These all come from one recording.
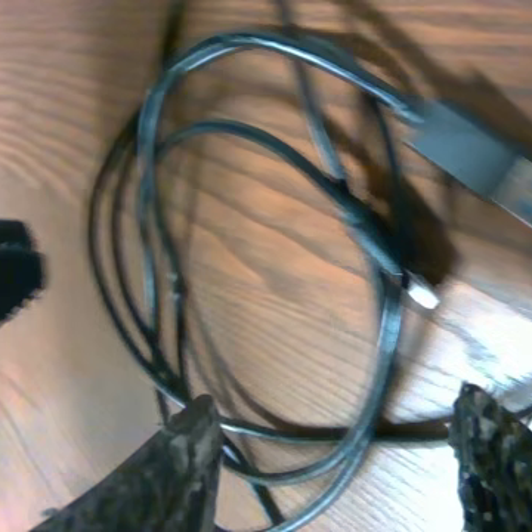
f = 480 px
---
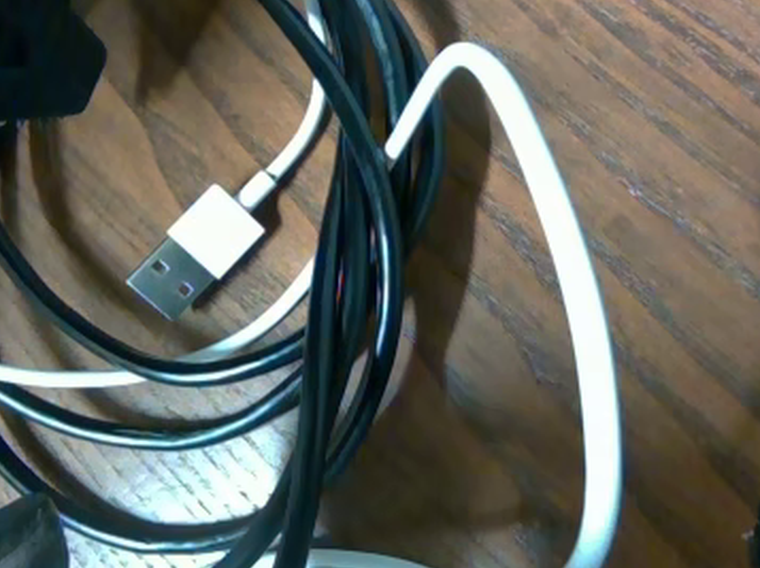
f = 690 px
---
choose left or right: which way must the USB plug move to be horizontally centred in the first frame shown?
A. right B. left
B
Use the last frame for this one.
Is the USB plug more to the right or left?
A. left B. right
A
